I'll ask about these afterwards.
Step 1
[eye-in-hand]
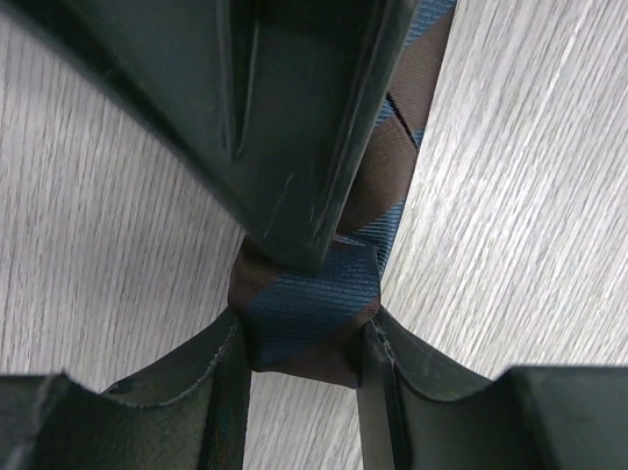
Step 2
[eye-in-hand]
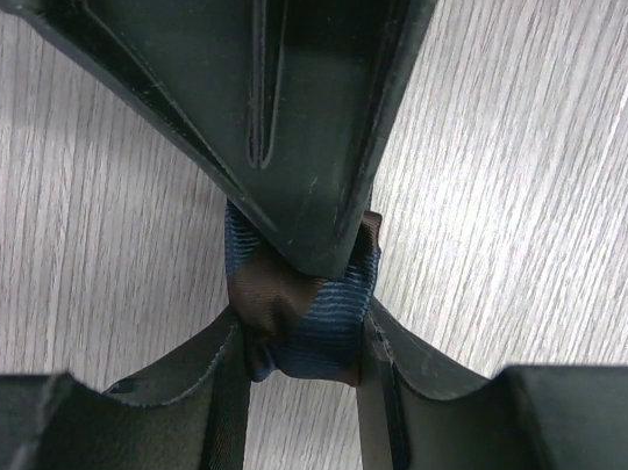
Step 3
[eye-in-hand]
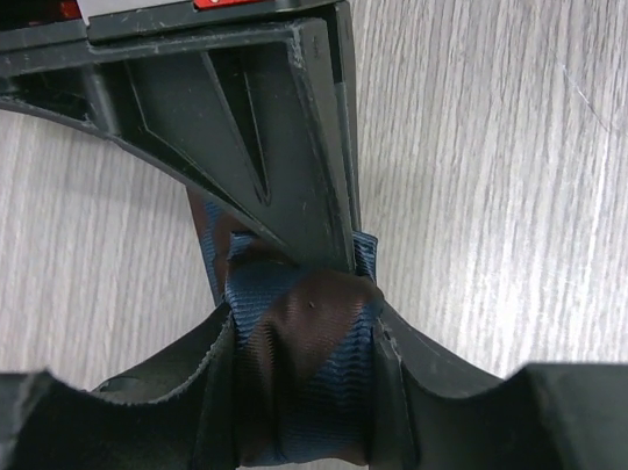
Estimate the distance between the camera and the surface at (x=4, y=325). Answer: It's roughly 182mm from the lens.
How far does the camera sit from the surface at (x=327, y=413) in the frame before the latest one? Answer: Around 162mm.
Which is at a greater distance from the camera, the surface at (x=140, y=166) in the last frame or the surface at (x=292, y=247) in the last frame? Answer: The surface at (x=140, y=166) in the last frame, it's more distant.
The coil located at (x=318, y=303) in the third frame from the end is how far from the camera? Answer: Roughly 115mm.
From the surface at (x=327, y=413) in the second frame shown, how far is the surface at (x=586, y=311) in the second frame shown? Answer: Best guess: 97mm.
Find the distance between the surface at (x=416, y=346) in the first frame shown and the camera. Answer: 95mm.
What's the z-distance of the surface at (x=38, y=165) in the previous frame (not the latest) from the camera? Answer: I'd say 146mm.
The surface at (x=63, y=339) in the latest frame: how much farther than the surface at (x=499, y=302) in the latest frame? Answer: The surface at (x=63, y=339) in the latest frame is farther by 24mm.
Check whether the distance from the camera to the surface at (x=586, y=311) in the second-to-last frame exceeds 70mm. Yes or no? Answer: yes
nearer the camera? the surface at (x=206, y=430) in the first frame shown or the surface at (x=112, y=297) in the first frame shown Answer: The surface at (x=206, y=430) in the first frame shown is nearer.
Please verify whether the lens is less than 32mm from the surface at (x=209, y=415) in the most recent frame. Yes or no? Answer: no
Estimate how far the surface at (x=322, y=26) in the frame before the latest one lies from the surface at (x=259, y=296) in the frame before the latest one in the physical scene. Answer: approx 64mm
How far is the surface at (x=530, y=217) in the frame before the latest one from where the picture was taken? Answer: Roughly 149mm.
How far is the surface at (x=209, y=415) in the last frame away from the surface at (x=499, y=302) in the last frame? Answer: My estimate is 113mm.
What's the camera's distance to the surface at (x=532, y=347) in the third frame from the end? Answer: Roughly 160mm from the viewpoint.
